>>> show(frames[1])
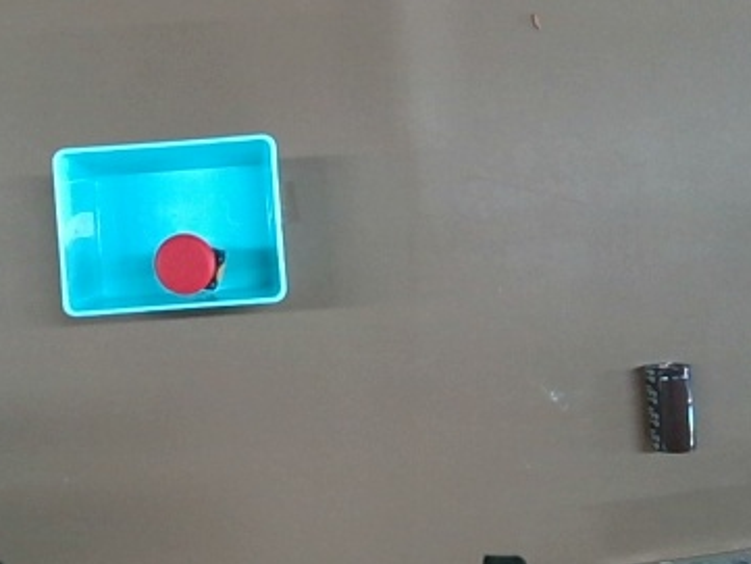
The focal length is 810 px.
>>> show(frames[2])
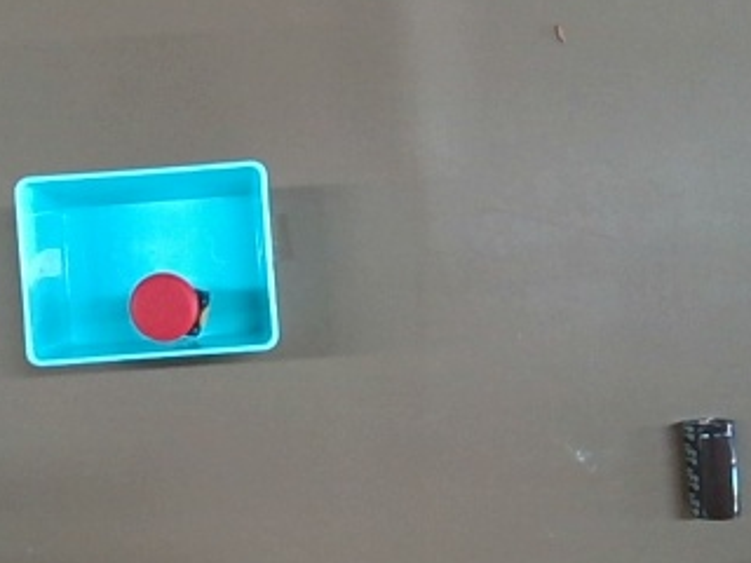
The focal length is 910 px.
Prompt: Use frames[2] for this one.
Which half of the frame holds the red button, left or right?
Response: left

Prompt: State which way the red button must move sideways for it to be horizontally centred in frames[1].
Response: right

